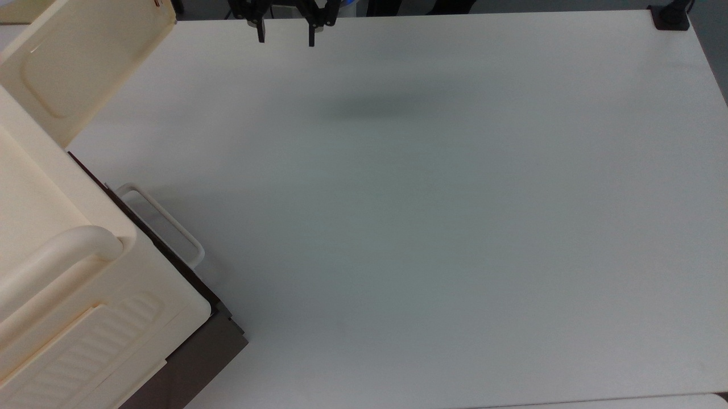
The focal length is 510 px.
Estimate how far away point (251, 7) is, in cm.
63.7
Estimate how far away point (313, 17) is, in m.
0.634
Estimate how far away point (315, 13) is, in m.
0.646
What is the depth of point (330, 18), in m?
0.635
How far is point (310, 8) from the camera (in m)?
0.621
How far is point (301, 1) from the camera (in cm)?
60.4
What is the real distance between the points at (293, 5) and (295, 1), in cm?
2.0
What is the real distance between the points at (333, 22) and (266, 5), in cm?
8.5
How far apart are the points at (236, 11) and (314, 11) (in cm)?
9.7
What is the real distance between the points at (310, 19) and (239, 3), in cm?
8.7
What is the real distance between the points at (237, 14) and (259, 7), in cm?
3.5
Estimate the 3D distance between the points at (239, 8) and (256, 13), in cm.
2.1
